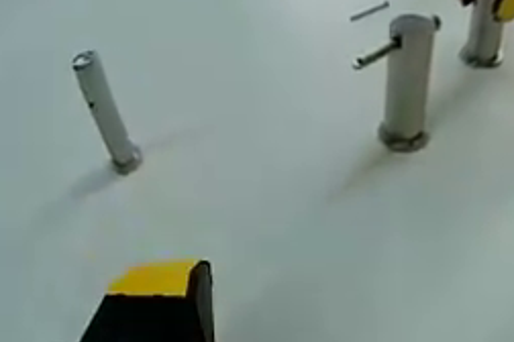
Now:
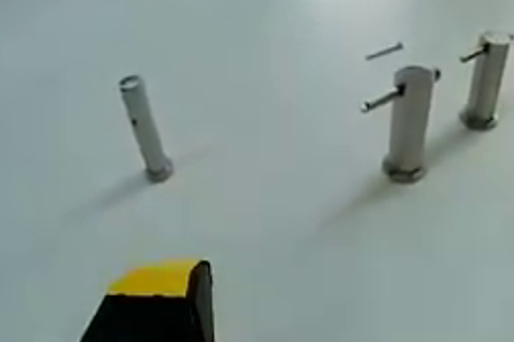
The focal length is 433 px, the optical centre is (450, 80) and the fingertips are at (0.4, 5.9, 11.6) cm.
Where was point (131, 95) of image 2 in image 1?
[86, 74]
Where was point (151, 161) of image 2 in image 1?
[116, 150]
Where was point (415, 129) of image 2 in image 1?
[414, 88]
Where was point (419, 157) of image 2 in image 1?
[419, 121]
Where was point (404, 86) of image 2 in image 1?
[401, 38]
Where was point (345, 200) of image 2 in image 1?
[339, 175]
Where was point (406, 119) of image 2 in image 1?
[404, 77]
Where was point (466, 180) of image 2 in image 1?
[472, 142]
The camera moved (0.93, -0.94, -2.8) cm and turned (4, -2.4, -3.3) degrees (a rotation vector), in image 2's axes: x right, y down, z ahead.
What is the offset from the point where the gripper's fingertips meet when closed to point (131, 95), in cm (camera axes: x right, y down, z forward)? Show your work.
Match in image 1: (86, 74)
Lens distortion: too large to triangulate
Depth by eye ≈ 17.2 cm
Right of the camera ≈ -15.8 cm
Down from the camera ≈ 0.8 cm
Offset = (right, down, depth) - fingertips = (-15.8, 0.8, 17.2) - (0.4, 5.9, 11.6) = (-16.2, -5.1, 5.6) cm
Between the fingers? no
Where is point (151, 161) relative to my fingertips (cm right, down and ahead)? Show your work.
Match in image 1: (116, 150)
Lens distortion: too large to triangulate
Depth by eye ≈ 19.6 cm
Right of the camera ≈ -16.7 cm
Down from the camera ≈ 4.6 cm
Offset = (right, down, depth) - fingertips = (-16.7, 4.6, 19.6) - (0.4, 5.9, 11.6) = (-17.1, -1.3, 8.0) cm
Between the fingers? no
